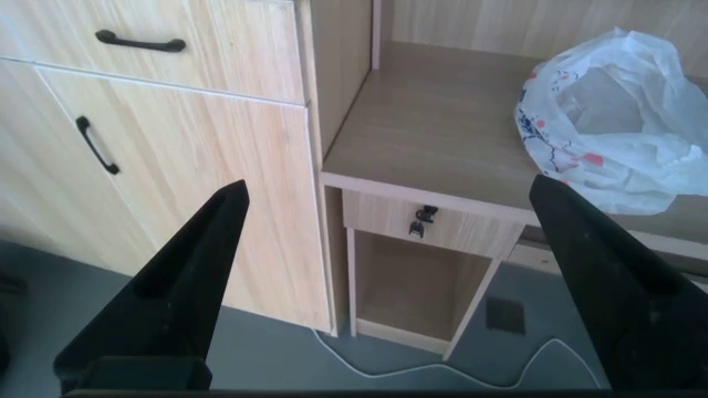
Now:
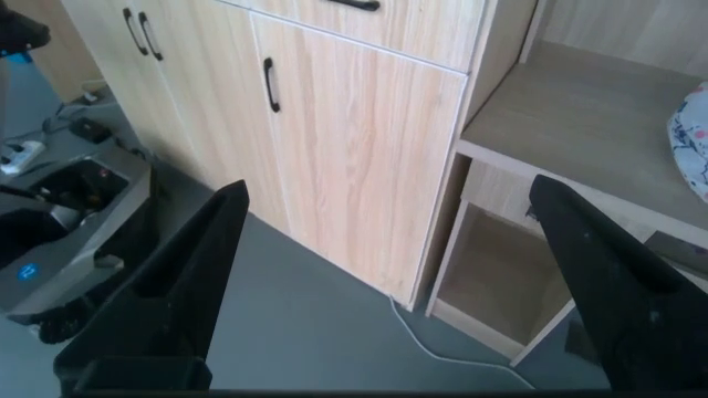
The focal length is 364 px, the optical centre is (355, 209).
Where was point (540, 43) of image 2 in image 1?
[390, 44]
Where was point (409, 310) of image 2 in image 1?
[334, 335]
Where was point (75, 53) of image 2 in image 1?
out of view
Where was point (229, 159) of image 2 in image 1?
[84, 227]
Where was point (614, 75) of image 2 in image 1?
[463, 67]
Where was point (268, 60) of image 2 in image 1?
[81, 119]
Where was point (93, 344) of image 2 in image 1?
on the gripper
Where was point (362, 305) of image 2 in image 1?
[284, 345]
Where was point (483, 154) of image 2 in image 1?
[351, 182]
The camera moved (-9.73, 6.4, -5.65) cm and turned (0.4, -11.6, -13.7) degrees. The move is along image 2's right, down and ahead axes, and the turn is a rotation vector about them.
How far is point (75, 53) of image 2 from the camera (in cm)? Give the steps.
Same point in image 1: out of view, so can't triangulate
Estimated depth ≈ 154.6 cm
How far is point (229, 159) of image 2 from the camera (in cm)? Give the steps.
Same point in image 1: (84, 227)
Lens distortion: small
With the camera's turn undone = (84, 227) rotated by (-0.4, 11.6, 13.7) degrees = (187, 178)
Shift in x = 187 − 229 = -42 px
Pixels from centre = 187 − 355 = -168 px
Depth = (focal length × move right − pixels from centre × move ahead) / shift = (364 × (-9.73) − (-168) × (-5.65)) / (-42) = (-3541.72 − 949.2) / (-42) = -4490.92 / (-42) = 106.9 cm
